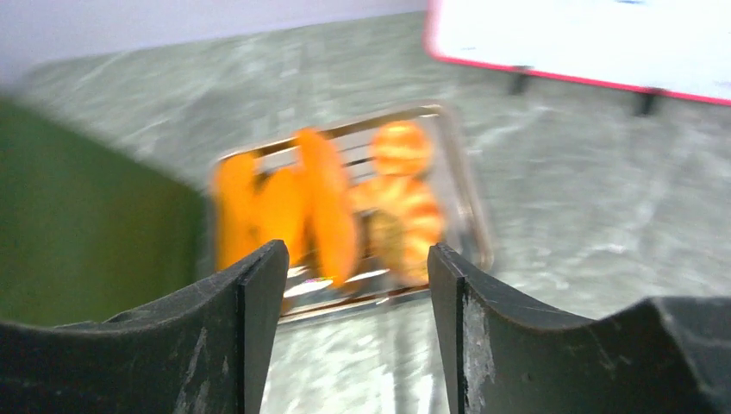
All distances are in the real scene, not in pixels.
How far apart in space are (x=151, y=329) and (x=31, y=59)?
0.91m

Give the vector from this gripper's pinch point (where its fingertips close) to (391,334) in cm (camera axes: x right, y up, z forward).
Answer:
(2.8, -12.7, 27.2)

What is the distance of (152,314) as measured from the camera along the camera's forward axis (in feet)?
0.26

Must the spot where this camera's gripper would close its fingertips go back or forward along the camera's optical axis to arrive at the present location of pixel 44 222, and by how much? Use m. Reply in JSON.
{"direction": "forward", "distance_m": 0.146}

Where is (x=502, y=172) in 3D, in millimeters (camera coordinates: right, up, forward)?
(163, 40, 466)

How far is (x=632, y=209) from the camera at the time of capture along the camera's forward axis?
0.43 metres

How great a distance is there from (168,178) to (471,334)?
45.3 cm

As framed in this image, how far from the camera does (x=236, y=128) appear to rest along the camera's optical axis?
1.822ft

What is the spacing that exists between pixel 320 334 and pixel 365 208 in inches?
6.11

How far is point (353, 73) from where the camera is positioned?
55.5cm

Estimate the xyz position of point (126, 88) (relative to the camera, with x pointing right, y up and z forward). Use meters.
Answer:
(-0.413, 0.196, 0.622)

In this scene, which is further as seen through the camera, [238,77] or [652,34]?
[238,77]

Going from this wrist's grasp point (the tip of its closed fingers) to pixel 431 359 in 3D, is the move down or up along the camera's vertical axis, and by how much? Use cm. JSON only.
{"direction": "down", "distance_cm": 14.9}

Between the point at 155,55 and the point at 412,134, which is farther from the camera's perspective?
the point at 155,55

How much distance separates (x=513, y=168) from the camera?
0.47 meters

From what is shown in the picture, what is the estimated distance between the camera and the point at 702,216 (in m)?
0.41

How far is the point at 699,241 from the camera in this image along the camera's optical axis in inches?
15.84

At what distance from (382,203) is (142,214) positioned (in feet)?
0.85

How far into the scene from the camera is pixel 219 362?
8.6cm

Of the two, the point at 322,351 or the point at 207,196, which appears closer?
the point at 322,351

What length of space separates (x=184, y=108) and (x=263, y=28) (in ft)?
0.60

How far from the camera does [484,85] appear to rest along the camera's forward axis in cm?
51.3

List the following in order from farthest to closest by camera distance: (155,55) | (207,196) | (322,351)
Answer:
(155,55)
(207,196)
(322,351)

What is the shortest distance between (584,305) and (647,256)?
9.1 cm

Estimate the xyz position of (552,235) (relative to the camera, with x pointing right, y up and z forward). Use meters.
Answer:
(0.209, -0.034, 0.430)

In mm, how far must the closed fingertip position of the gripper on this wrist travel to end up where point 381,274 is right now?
304

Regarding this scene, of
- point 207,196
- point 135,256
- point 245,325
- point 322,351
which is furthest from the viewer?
point 207,196
